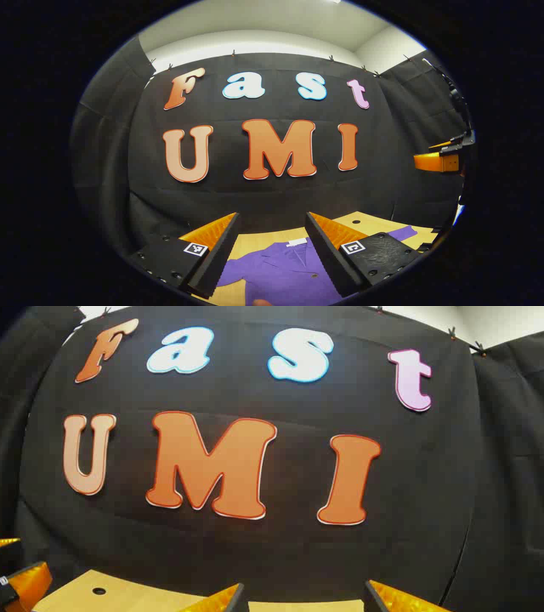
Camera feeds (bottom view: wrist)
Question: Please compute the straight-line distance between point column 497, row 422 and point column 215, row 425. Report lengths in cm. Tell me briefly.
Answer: The estimated distance from point column 215, row 425 to point column 497, row 422 is 98.6cm.

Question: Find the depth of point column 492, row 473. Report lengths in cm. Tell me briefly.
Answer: Point column 492, row 473 appears at a camera distance of 60.4cm.

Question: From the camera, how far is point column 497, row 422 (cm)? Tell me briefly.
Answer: The z-distance from the camera to point column 497, row 422 is 58.2cm.

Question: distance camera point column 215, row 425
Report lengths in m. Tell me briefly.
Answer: The camera is separated from point column 215, row 425 by 0.613m.

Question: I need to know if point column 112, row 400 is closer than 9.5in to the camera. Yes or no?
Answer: no

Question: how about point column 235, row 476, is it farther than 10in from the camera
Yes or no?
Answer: yes

